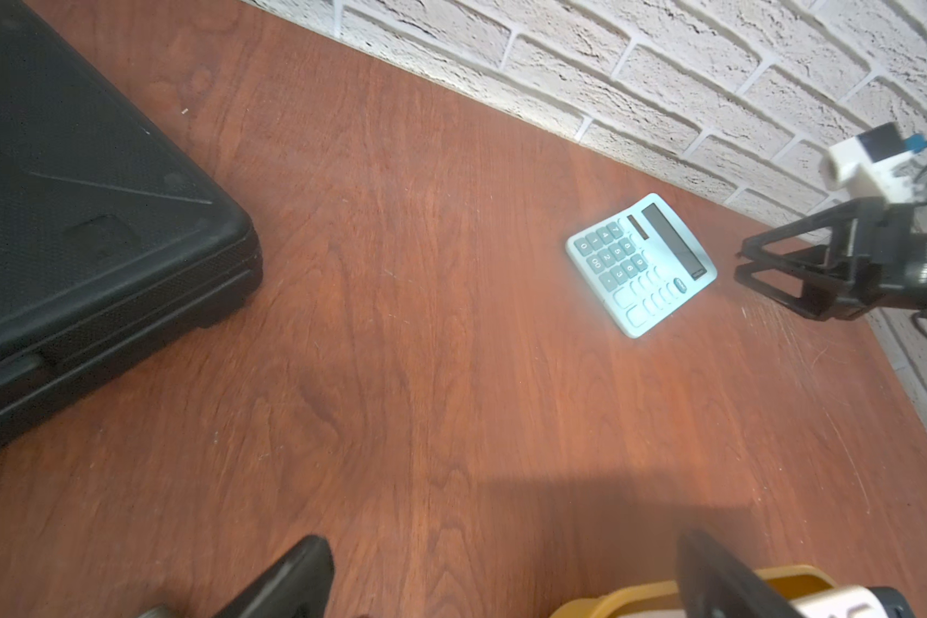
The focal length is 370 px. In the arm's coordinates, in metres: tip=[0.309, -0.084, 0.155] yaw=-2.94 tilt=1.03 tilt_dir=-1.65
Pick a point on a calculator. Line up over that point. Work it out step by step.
Calculator: pixel (641, 266)
Where the gripper would land: (400, 549)
Gap right in the image: about 0.220 m
Gap up in the image: about 0.251 m
Image right, in the arm's axes = (cos(yaw), sin(yaw)) = (cos(-2.94), sin(-2.94)) = (-0.980, -0.200)
Image up, in the arm's axes = (-sin(yaw), cos(yaw)) = (0.200, -0.980)
Move = gap right * image right + gap up * image up = 0.220 * (-0.980, -0.200) + 0.251 * (0.200, -0.980) = (-0.165, -0.290) m
Target = tip + move = (0.309, -0.084) + (-0.165, -0.290) = (0.144, -0.374) m
Distance to move = sqrt((-0.165)^2 + (-0.290)^2) = 0.334 m
Already lined up (within 0.02 m)? 0.334 >= 0.02, so no
